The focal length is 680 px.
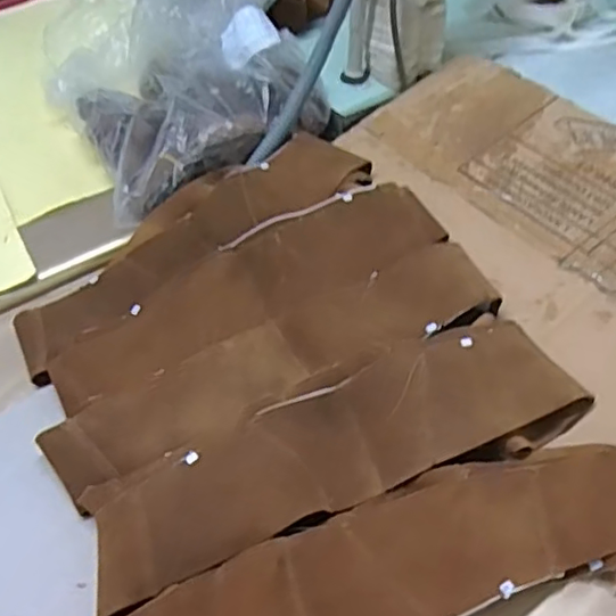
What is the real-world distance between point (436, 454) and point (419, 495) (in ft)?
0.104

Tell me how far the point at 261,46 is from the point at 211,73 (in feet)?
0.188

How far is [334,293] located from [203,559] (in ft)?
0.756

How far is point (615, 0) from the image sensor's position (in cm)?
82.7

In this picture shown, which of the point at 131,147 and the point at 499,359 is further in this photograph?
the point at 131,147

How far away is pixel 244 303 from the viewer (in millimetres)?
545

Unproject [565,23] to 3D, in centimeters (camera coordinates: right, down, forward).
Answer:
(28.6, -31.6, 77.5)

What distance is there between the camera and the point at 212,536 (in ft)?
1.369

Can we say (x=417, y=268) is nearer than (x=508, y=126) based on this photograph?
Yes

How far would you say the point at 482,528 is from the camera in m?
0.412

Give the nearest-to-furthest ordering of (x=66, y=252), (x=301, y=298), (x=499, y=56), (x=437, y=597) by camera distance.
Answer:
(x=437, y=597)
(x=301, y=298)
(x=66, y=252)
(x=499, y=56)

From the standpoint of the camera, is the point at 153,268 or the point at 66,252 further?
the point at 66,252

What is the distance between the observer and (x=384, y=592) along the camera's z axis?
39.3 centimetres

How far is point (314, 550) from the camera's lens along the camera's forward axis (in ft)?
1.347

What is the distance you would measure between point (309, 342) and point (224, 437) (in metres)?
0.105

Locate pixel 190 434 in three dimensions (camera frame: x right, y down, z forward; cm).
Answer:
(-8.1, 8.7, 46.7)

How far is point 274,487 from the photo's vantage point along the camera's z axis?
0.431 metres

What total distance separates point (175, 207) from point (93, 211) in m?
0.111

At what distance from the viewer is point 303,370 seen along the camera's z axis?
19.55 inches

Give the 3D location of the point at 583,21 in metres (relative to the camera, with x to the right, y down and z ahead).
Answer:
(0.318, -0.330, 0.804)

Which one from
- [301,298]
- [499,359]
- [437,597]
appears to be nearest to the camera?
[437,597]

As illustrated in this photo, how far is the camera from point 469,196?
62.0 cm
